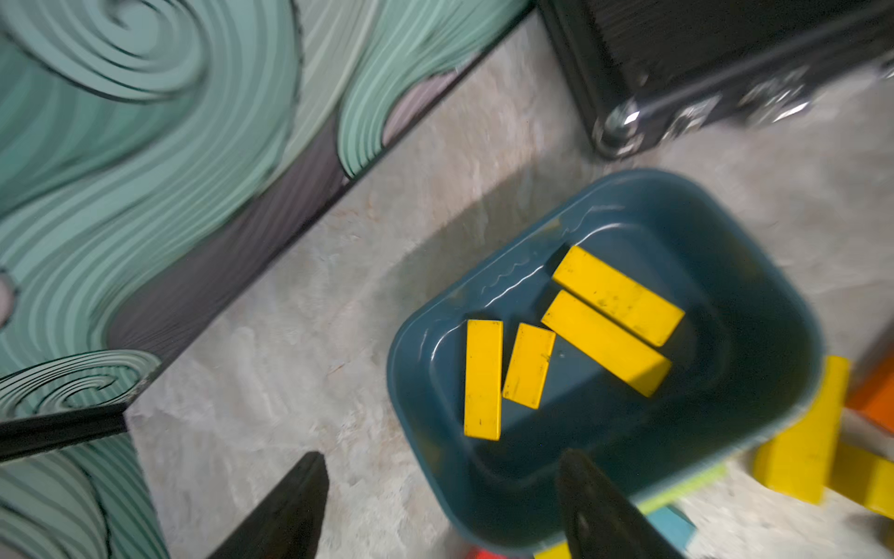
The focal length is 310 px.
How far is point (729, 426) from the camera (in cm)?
18.2
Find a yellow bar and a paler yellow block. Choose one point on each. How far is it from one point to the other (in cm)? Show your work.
Yellow bar: pixel (532, 350), depth ~ 24.8 cm
Paler yellow block: pixel (585, 274), depth ~ 24.2 cm
Gap in the image plane ~ 6.8 cm
Depth gap = 24.8 - 24.2 = 0.6 cm
Total distance = sqrt(gap in the image plane**2 + depth gap**2) = sqrt(6.8**2 + 0.6**2) = 6.8 cm
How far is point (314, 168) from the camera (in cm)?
32.2
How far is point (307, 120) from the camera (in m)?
0.283
